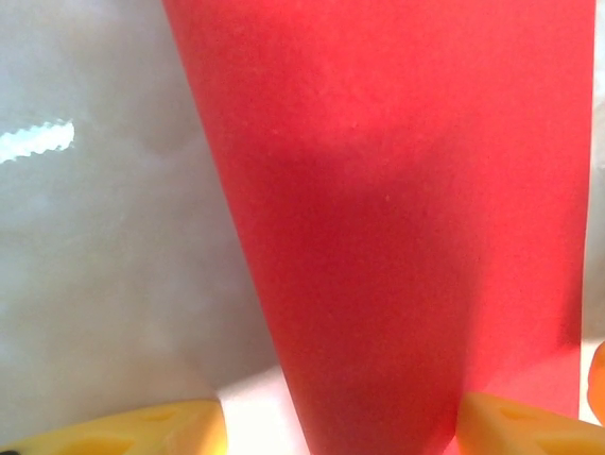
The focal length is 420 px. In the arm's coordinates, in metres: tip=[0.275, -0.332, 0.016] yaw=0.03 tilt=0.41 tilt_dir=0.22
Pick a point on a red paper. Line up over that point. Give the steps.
Red paper: at (399, 141)
Where the gripper would land: (336, 410)
Error right in the image ~ 0.012 m
Error up in the image ~ 0.059 m
Image right, in the arm's axes = (cos(yaw), sin(yaw)) = (cos(0.03), sin(0.03)) = (1.000, 0.030)
Image up, in the arm's axes = (-sin(yaw), cos(yaw)) = (-0.030, 1.000)
Move = error right * image right + error up * image up = 0.012 * (1.000, 0.030) + 0.059 * (-0.030, 1.000) = (0.010, 0.059) m
New position = tip + move = (0.275, -0.332) + (0.010, 0.059) = (0.285, -0.273) m
Length of the move = sqrt(0.010**2 + 0.059**2) = 0.060 m
Already lined up (within 0.02 m)? 0.060 >= 0.02, so no
